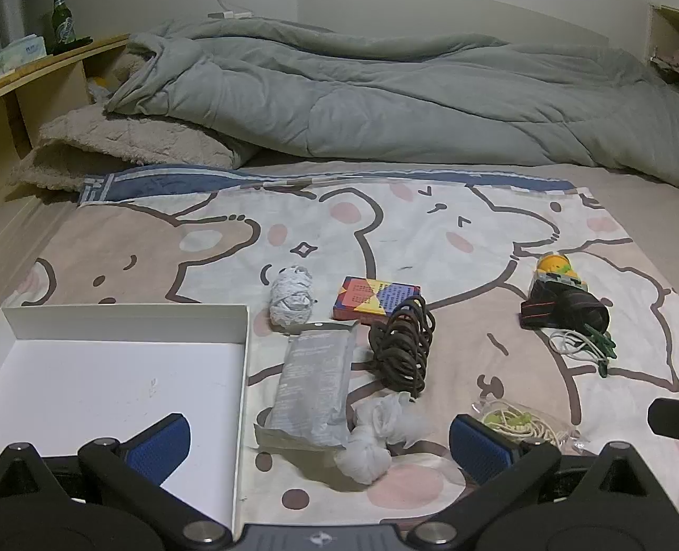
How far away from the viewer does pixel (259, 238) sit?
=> 55.4 centimetres.
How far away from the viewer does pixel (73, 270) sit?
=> 48.0 centimetres.
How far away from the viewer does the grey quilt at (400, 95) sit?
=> 80.5 centimetres.
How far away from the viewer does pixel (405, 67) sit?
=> 88.3 centimetres.
